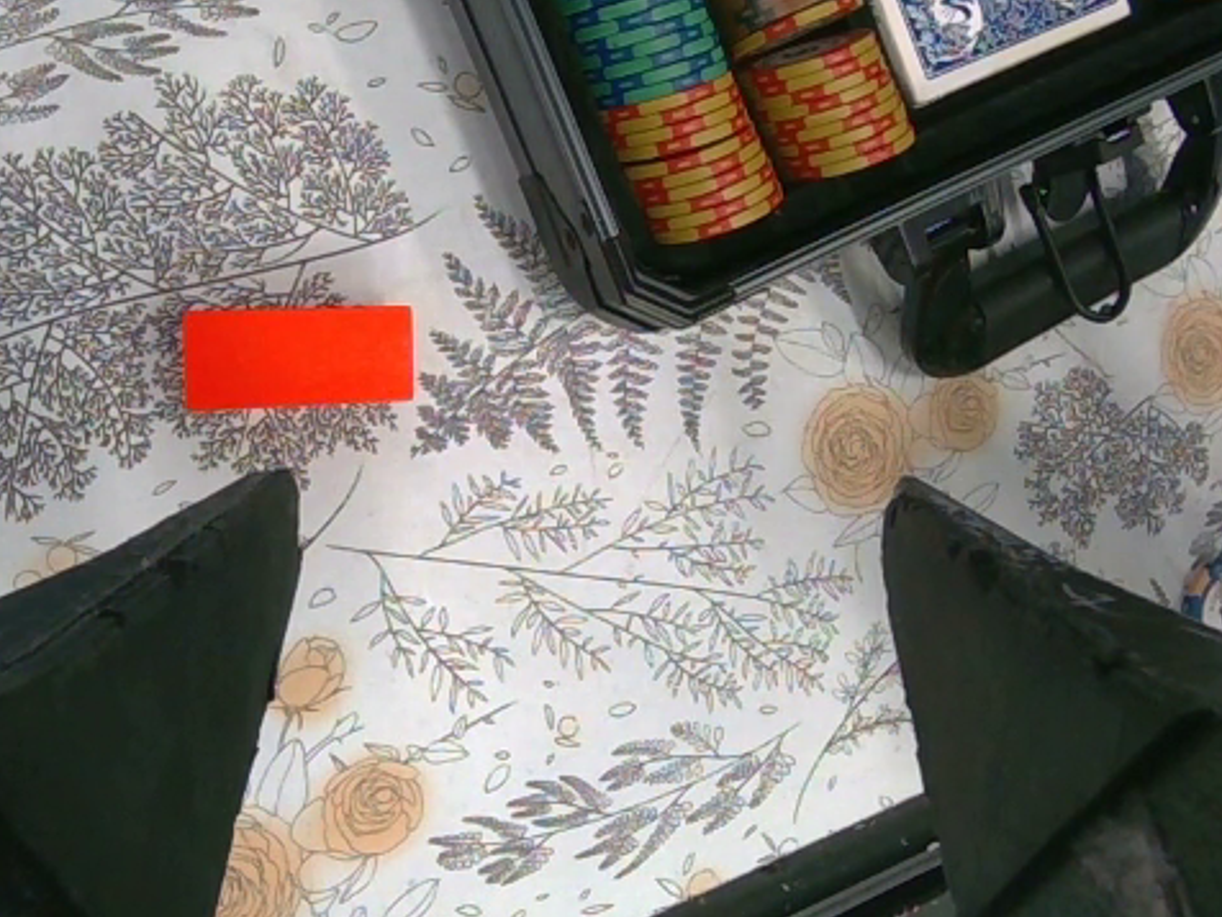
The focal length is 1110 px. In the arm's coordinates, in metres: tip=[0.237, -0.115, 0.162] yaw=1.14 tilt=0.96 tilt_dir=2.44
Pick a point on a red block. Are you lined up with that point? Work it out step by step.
Red block: at (301, 355)
Going straight down, the gripper lands at: (388, 448)
Offset right in the image ≈ -0.024 m
Offset up in the image ≈ 0.023 m
Image right, in the arm's axes = (cos(yaw), sin(yaw)) = (cos(1.14), sin(1.14)) = (0.418, 0.909)
Image up, in the arm's axes = (-sin(yaw), cos(yaw)) = (-0.909, 0.418)
Move = offset right × image right + offset up × image up = -0.024 × (0.418, 0.909) + 0.023 × (-0.909, 0.418) = (-0.031, -0.012) m
Goal = tip + move = (0.237, -0.115) + (-0.031, -0.012) = (0.206, -0.127) m
Distance to move = √((-0.031)² + (-0.012)²) = 0.033 m
Lined up (within 0.02 m)? 0.033 ≥ 0.02, so no
